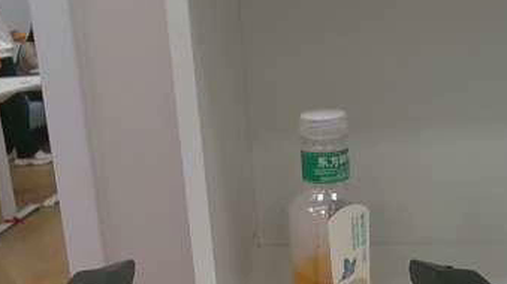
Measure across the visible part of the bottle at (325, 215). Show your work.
Physical size ≈ 6.7 cm
Edge pixels: (289, 216), (368, 215)
Size in the image = √((368 − 289)² + (216 − 215)²) = 79 px
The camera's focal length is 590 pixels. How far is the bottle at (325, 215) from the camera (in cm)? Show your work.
Depth = focal length × physical size / size in the image = 590 × 6.7 / 79 = 50.0 cm
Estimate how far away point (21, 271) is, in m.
2.580
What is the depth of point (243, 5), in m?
0.679
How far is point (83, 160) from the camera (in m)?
0.760
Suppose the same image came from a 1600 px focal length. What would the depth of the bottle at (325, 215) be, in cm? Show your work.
Depth = focal length × physical size / size in the image = 1600 × 6.7 / 79 = 135.7 cm
